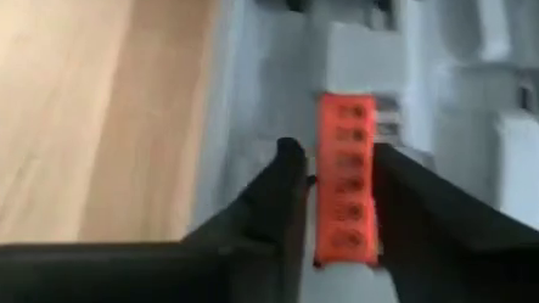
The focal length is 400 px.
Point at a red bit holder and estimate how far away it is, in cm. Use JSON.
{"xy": [347, 194], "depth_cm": 10.4}
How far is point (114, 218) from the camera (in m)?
0.128
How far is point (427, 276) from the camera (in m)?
0.071
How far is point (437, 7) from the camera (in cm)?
15.3
